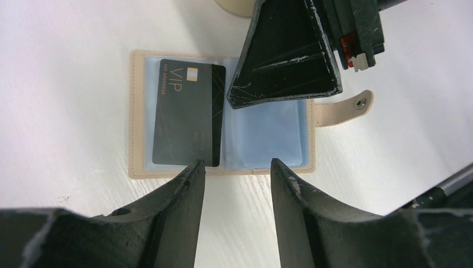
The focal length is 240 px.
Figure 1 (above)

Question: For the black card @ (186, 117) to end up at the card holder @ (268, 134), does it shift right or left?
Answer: Right

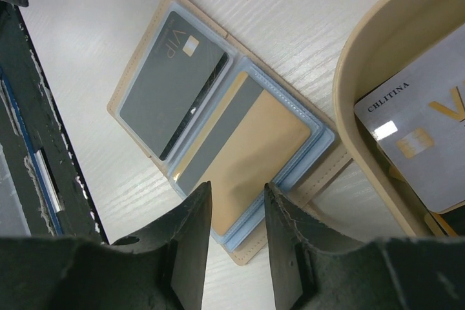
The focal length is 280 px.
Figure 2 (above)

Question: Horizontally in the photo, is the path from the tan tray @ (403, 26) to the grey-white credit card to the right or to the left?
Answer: Left

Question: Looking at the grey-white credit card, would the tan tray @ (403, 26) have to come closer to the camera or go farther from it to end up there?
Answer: Farther

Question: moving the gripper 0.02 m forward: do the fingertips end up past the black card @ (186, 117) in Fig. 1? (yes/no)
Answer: No

